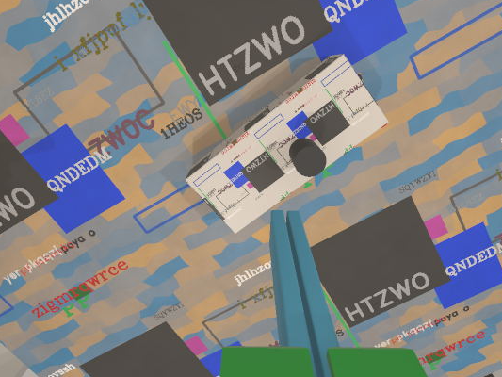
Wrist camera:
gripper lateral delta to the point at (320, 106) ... Right 0.06 metres.
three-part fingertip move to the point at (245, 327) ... Left 0.02 metres, down 0.32 metres and forward 0.22 metres.
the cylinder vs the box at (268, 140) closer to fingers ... The cylinder.
